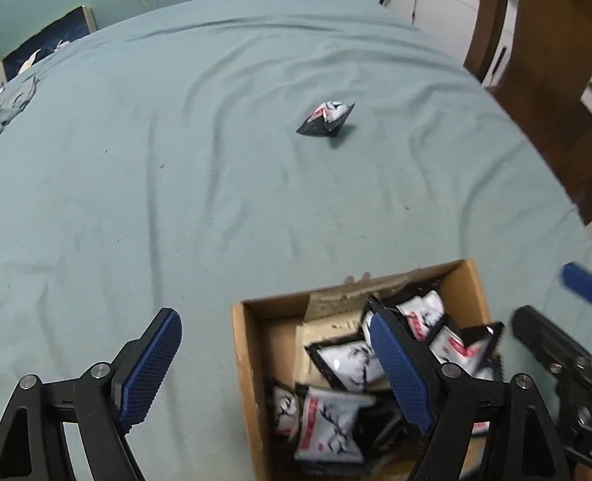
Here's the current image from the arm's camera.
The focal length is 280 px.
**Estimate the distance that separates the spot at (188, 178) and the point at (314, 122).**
The real-world distance between the spot at (188, 178) and the point at (314, 122) is approximately 165 mm.

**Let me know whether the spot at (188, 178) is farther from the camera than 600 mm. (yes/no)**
no

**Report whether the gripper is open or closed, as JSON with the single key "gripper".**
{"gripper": "open"}

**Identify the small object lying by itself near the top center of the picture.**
A small wrapped packet

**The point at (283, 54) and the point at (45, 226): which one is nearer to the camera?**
Out of the point at (283, 54) and the point at (45, 226), closest to the camera is the point at (45, 226).

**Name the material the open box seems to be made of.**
Brown cardboard

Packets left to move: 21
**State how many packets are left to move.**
There are 21 packets left to move.

